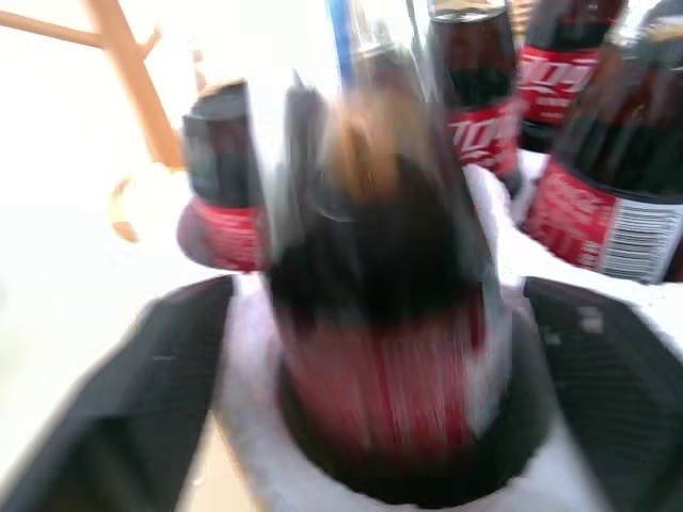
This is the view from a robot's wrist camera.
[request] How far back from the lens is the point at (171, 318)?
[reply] approximately 7.3 cm
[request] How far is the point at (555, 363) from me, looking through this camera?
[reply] approximately 8.4 cm
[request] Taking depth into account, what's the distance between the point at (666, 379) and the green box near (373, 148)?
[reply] not in view
